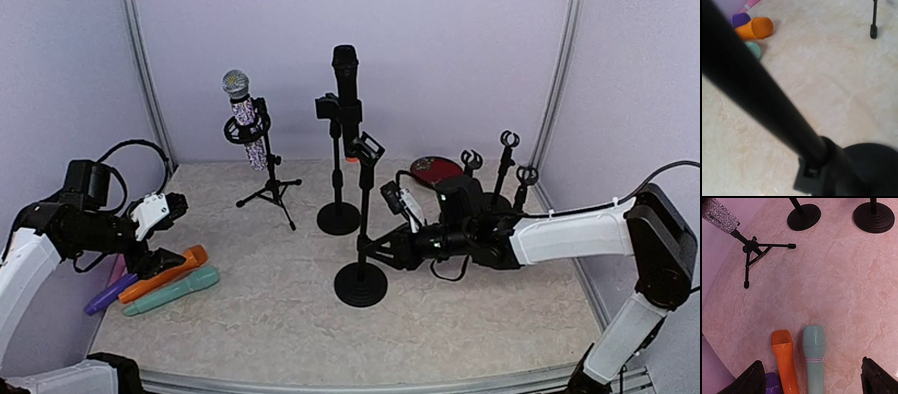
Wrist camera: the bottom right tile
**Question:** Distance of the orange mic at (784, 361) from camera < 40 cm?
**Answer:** Yes.

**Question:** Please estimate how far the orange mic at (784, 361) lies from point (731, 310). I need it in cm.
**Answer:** 25.9 cm.

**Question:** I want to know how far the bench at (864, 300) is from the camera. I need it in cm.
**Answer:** 27.3 cm.

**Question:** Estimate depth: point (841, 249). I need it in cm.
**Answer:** 32.5 cm.

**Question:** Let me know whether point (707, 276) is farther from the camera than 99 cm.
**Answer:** No.

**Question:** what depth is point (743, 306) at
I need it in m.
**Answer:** 0.408 m.

